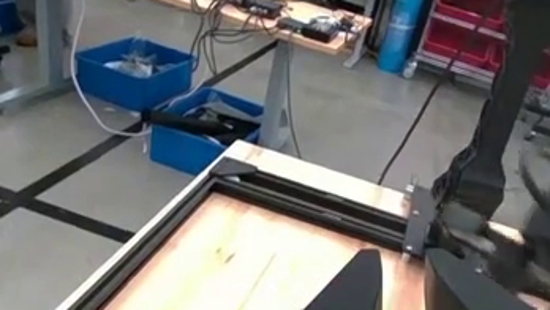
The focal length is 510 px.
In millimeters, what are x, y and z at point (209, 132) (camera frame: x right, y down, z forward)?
(-287, -102, 2445)

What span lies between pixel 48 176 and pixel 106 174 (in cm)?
21.9

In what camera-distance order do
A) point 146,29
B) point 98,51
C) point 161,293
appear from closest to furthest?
1. point 161,293
2. point 98,51
3. point 146,29

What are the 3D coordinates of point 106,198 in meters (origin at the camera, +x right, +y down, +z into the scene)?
(-0.664, 0.180, 2.191)

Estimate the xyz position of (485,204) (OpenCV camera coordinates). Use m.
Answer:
(0.288, 0.067, 0.660)

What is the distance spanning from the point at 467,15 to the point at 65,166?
345.6 cm

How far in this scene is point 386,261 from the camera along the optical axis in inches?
28.53

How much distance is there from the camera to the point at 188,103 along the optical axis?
265.9 centimetres

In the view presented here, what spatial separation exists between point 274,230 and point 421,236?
0.724ft

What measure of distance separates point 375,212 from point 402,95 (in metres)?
3.448

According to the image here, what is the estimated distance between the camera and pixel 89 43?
10.985 ft

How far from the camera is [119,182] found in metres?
2.311

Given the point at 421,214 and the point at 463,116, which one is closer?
the point at 421,214

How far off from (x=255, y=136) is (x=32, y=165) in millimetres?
951

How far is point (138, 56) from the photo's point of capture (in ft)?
10.690

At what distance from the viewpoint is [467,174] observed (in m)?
0.659

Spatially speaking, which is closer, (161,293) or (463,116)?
(161,293)

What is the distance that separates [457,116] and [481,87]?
2.536 ft

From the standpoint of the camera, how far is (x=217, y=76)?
3565 millimetres

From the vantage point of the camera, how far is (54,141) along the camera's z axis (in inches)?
98.86

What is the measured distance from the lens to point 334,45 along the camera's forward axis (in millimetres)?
1981

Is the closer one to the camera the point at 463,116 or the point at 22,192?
the point at 22,192

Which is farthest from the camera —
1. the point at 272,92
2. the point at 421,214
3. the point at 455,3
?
the point at 455,3
